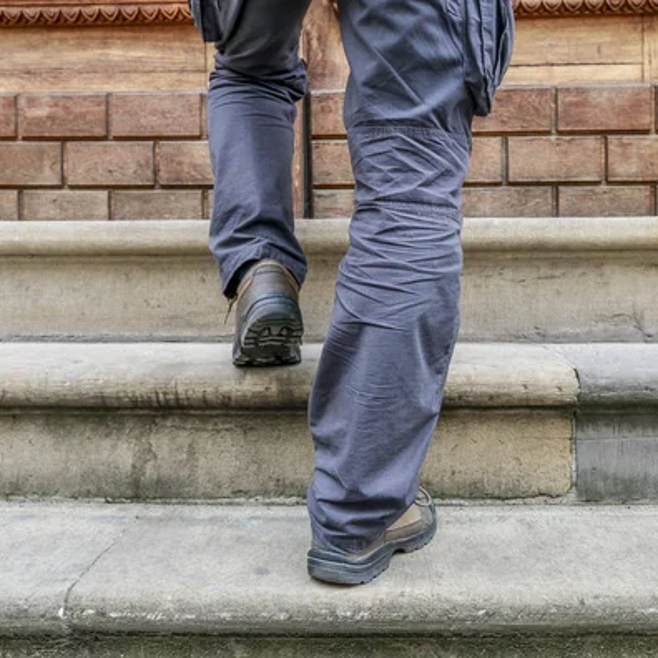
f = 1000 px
Prompt: Can you measure the brown leather shoe at pixel 379,550 to the shoe sole at pixel 363,569? I need it in metres.
Response: roughly 0.03 metres

Prompt: Estimate the distance between the camera and the shoe sole at pixel 363,569. I need it in metres.
Response: roughly 1.28 metres

